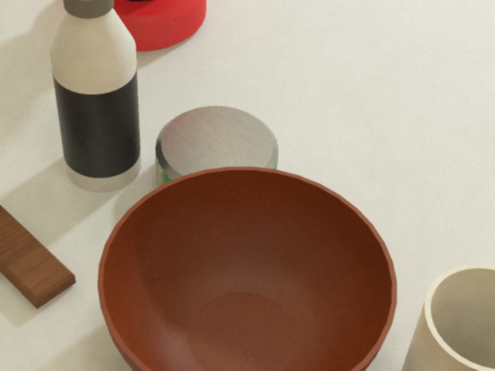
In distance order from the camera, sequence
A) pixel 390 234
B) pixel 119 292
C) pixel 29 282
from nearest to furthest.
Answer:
pixel 119 292, pixel 29 282, pixel 390 234

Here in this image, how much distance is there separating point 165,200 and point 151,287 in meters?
0.054

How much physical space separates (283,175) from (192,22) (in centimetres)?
23.2

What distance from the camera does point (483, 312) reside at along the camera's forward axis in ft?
1.685

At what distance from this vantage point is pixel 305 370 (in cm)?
53.6

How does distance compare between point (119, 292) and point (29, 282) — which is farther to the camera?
point (29, 282)

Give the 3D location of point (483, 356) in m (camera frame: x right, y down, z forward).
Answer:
(0.140, 0.102, 0.539)

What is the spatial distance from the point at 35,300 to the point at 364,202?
0.236 m

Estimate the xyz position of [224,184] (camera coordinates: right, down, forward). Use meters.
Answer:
(-0.014, -0.001, 0.567)

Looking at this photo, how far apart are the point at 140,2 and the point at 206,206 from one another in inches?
9.05

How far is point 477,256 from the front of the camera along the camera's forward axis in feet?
2.003

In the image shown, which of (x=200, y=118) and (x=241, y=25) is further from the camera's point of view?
(x=241, y=25)

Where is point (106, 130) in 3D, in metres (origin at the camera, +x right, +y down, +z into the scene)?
(-0.092, -0.036, 0.589)

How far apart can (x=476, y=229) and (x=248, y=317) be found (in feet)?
0.584

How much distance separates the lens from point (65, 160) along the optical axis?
2.063ft

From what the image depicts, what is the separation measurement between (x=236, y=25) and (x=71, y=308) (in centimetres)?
31.3

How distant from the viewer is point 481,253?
61.3 cm

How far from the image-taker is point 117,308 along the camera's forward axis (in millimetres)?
519

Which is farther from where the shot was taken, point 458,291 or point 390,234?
point 390,234

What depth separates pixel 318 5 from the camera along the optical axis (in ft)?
2.611

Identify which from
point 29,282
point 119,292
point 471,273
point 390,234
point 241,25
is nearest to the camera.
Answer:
point 471,273

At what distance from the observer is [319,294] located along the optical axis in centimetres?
56.6

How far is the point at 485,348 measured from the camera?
53.4 cm
